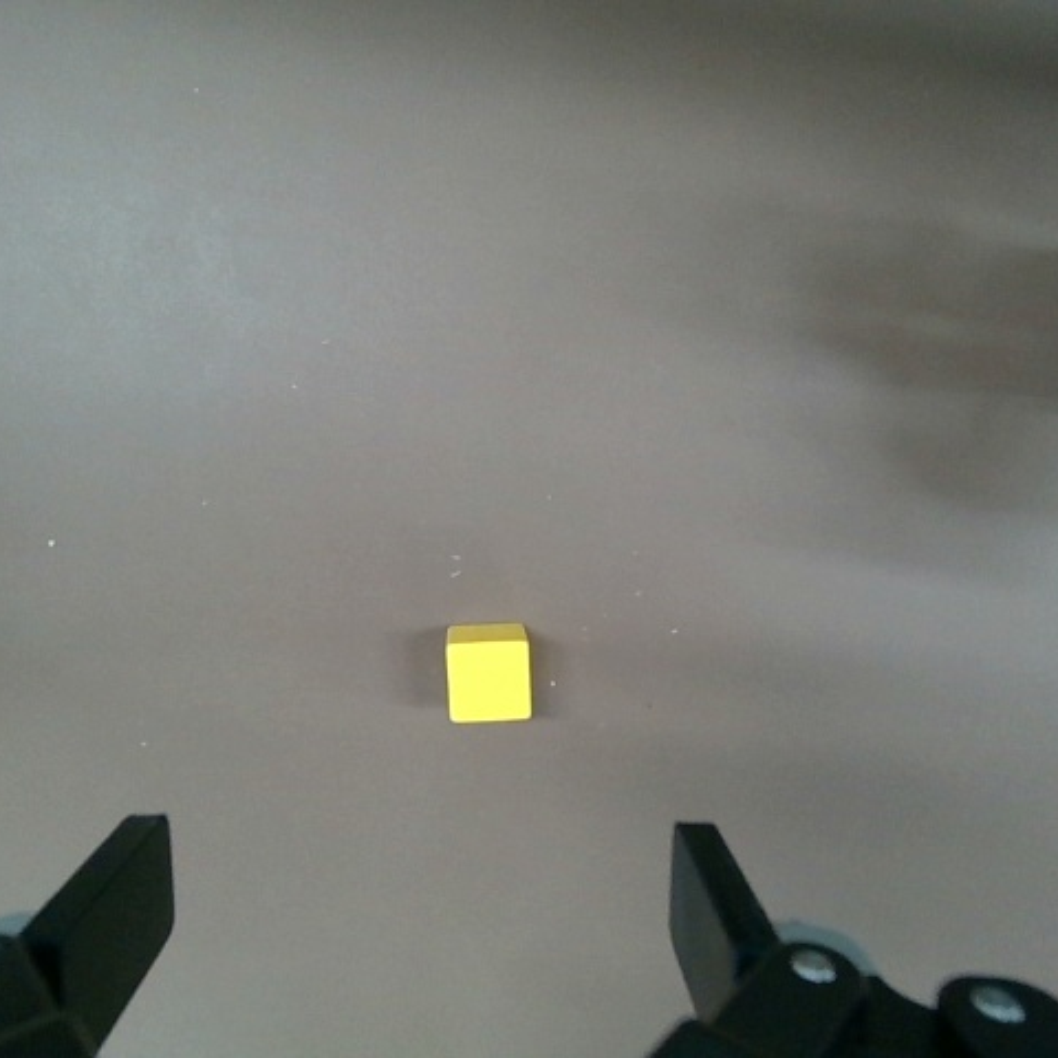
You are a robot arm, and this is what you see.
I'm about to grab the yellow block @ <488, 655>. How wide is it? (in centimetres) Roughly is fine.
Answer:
5 centimetres
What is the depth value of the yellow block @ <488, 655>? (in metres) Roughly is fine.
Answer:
0.52 metres
